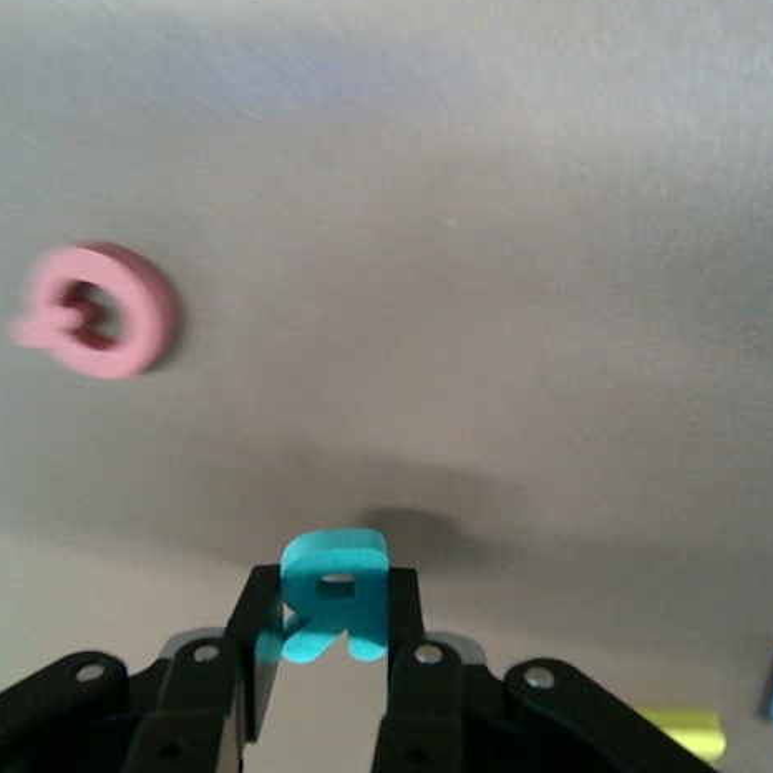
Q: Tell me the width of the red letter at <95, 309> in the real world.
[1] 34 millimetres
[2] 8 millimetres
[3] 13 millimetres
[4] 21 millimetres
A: 1
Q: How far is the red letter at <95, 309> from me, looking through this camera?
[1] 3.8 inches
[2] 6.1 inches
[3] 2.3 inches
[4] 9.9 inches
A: 2
